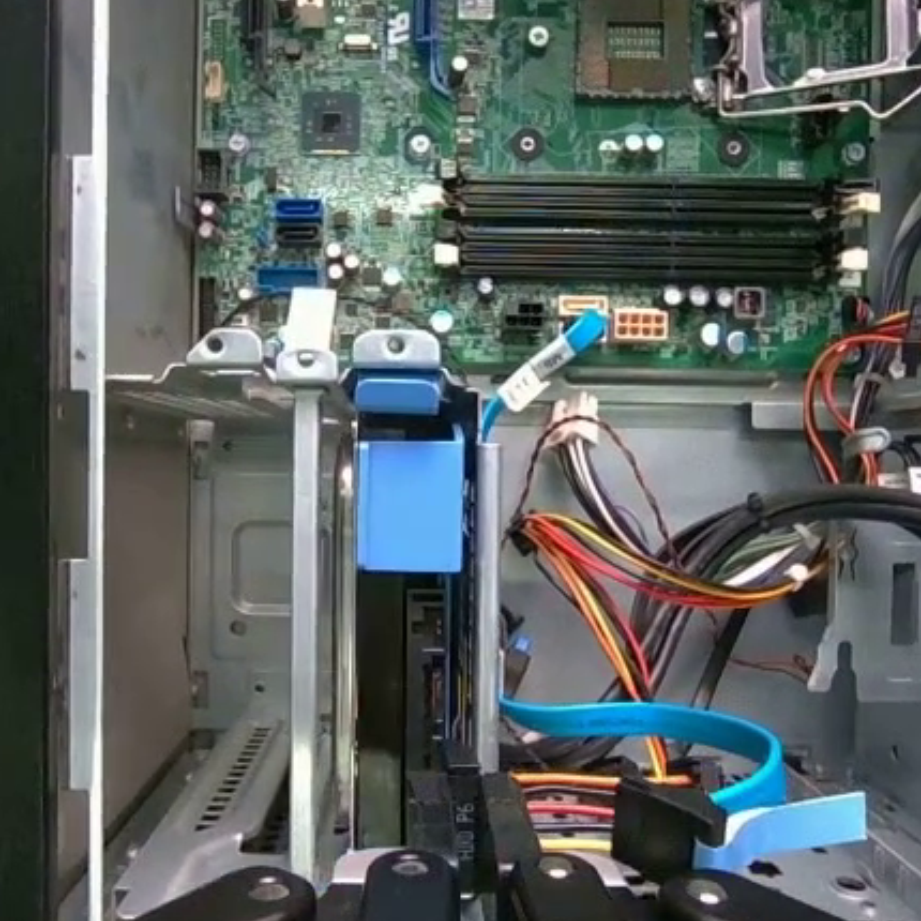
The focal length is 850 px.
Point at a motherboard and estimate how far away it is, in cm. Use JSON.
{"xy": [487, 148], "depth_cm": 30.7}
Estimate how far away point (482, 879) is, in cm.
12.2
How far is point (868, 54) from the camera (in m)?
0.302
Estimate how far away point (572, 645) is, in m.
0.323
